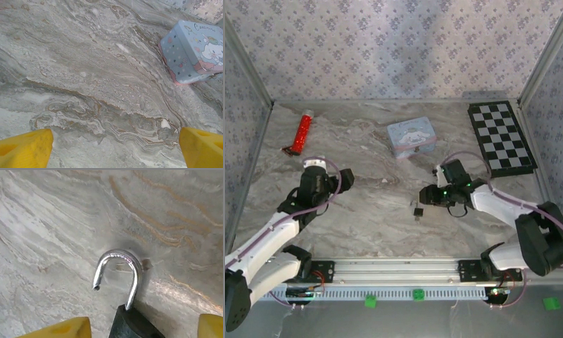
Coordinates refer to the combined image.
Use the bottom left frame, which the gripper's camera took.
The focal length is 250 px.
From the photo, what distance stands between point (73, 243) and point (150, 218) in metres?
0.06

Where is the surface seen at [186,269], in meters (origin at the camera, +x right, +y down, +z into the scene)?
(0.036, 0.007, 0.116)

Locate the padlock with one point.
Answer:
(135, 337)

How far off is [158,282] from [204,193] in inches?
1.99

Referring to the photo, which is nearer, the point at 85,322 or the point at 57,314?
the point at 85,322

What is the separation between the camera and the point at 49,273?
0.18 metres

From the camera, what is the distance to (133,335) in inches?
5.01

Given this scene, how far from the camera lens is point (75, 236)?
0.16 meters

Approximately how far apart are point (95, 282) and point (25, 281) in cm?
8.2

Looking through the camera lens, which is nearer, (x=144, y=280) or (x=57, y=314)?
(x=144, y=280)

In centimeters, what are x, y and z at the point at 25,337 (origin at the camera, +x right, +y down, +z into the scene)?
(-2.5, 2.5, 8.0)

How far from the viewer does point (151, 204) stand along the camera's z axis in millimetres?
121

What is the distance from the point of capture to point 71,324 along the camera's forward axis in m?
0.09

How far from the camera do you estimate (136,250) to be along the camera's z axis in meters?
0.13

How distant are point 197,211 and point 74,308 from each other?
0.11m

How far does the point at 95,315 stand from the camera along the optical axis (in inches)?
6.37

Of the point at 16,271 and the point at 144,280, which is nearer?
the point at 144,280

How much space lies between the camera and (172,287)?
0.12 metres
